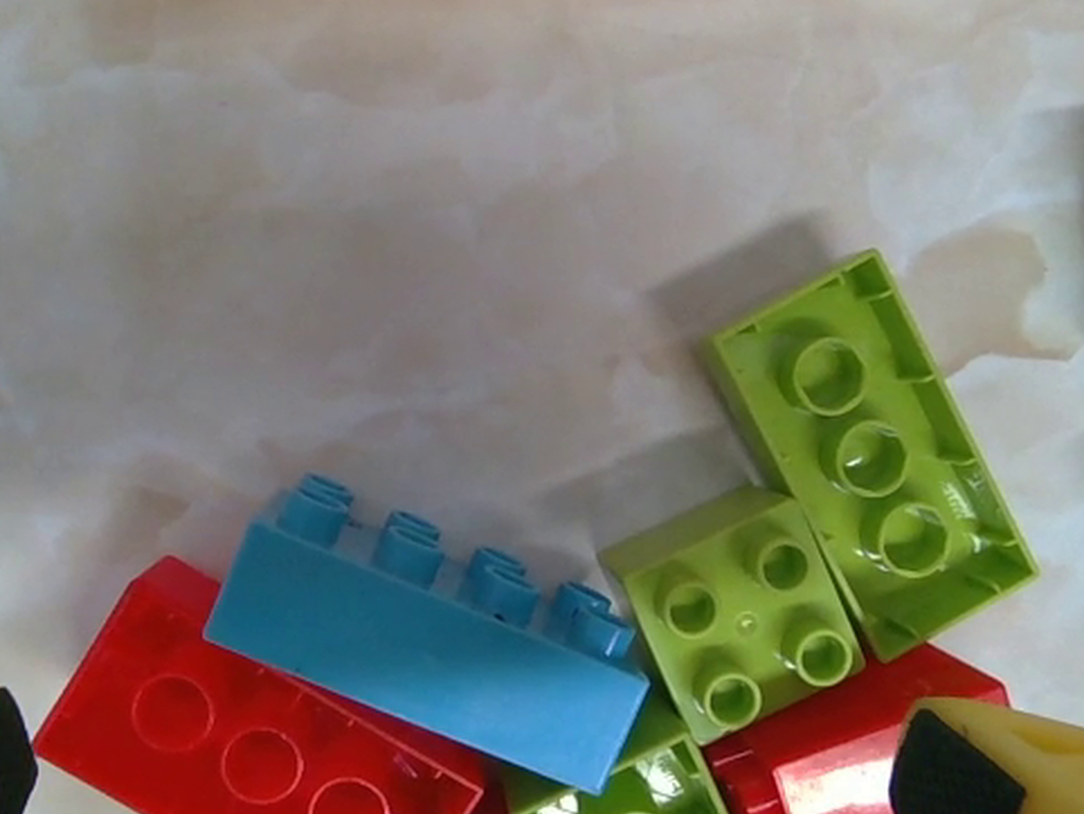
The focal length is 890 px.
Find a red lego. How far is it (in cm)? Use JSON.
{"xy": [327, 799], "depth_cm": 14.0}
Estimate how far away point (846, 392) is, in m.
0.150
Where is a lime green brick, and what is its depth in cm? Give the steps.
Position in the image: (743, 619)
Opposite edges: (650, 649), (829, 565)
Span in pixels = √((829 − 650)² + (649 − 565)²) = 198 px
Real span ≈ 3.2 cm
Distance = focal length × real span / span in pixels = 890 × 3.2 / 198 = 14.4 cm
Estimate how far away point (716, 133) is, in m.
0.157
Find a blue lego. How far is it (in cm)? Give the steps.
Position in the image: (448, 644)
Opposite edges: (241, 549), (638, 712)
Span in pixels = √((638 − 241)² + (712 − 549)²) = 429 px
Real span ≈ 6.3 cm
Distance = focal length × real span / span in pixels = 890 × 6.3 / 429 = 13.1 cm
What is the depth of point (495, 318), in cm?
15.8
